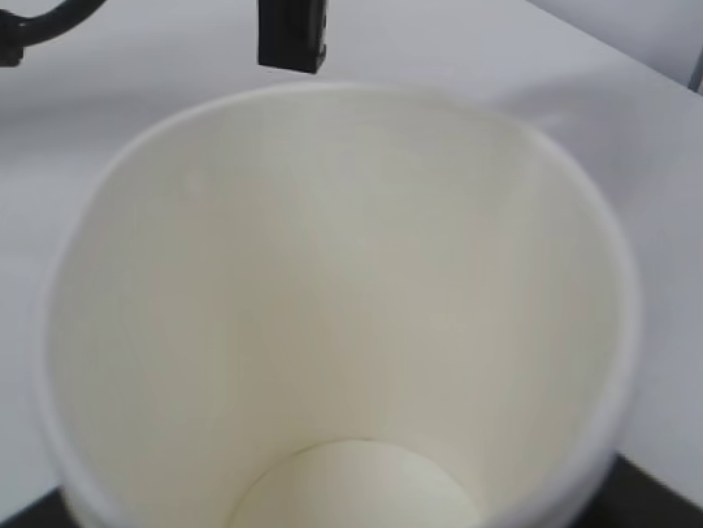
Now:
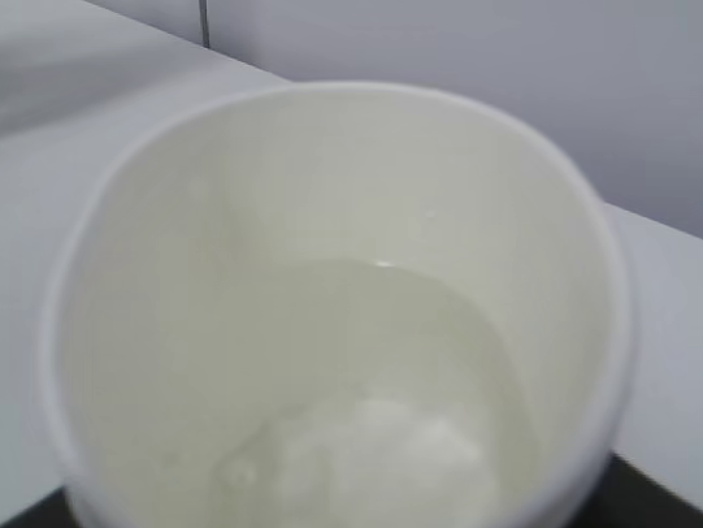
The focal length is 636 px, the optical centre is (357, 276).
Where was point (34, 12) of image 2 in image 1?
[491, 18]
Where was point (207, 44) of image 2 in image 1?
[694, 87]
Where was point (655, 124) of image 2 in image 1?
out of view
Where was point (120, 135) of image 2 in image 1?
[645, 215]
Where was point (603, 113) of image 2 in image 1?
out of view
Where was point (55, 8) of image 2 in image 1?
[510, 15]
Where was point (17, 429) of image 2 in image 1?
out of view
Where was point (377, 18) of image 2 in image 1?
out of view
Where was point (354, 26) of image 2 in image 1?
out of view
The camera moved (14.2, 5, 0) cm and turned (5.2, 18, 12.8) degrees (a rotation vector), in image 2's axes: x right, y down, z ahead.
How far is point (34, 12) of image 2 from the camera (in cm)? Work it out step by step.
Match in image 1: (491, 18)
Lens distortion: small
With the camera's turn undone = (491, 18) rotated by (-5.2, -18, -12.8) degrees = (237, 83)
Parallax in x = 237 − 34 = 203 px
Pixels from centre = 237 − 357 = -120 px
Depth = (focal length × move right − pixels from centre × move ahead) ÷ parallax = (636 × 14.2 − (-120) × 0) ÷ 203 = (9031.2 − 0) ÷ 203 = 9031.2 ÷ 203 = 44.5 cm
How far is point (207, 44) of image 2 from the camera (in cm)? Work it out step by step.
Match in image 1: (694, 87)
Lens distortion: small
With the camera's turn undone = (694, 87) rotated by (-5.2, -18, -12.8) degrees = (428, 122)
Parallax in x = 428 − 207 = 221 px
Pixels from centre = 428 − 357 = 71 px
Depth = (focal length × move right − pixels from centre × move ahead) ÷ parallax = (636 × 14.2 − 71 × 0) ÷ 221 = (9031.2 − 0) ÷ 221 = 9031.2 ÷ 221 = 40.9 cm
